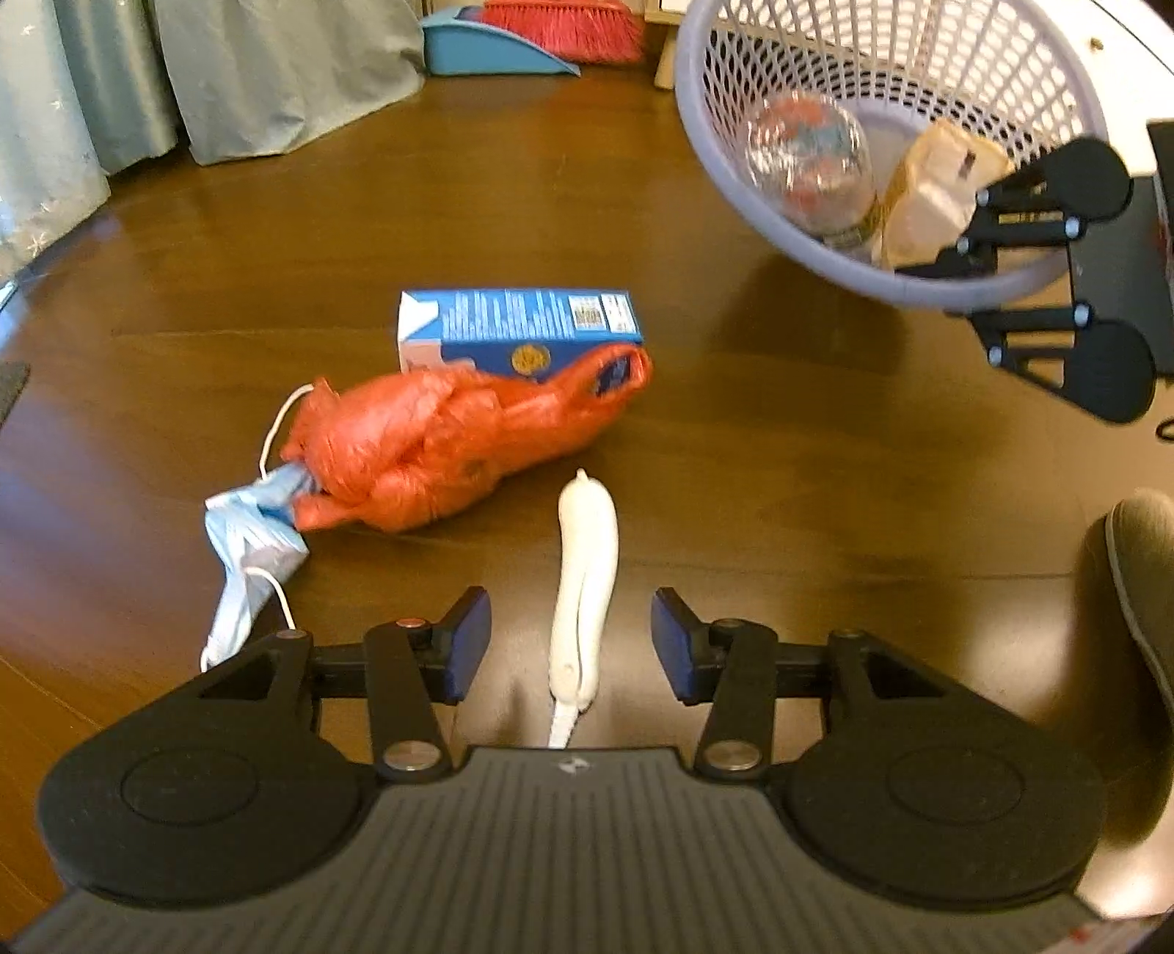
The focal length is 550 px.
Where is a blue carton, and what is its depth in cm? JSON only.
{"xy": [517, 330], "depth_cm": 26.1}
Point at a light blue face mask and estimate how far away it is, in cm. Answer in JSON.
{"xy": [249, 543], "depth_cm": 22.2}
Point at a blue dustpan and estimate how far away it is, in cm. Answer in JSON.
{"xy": [499, 52], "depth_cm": 64.7}
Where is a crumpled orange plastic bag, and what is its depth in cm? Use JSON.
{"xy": [456, 448], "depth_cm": 23.6}
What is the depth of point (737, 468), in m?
0.287
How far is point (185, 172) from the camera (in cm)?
55.9
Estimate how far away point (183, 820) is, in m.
0.039
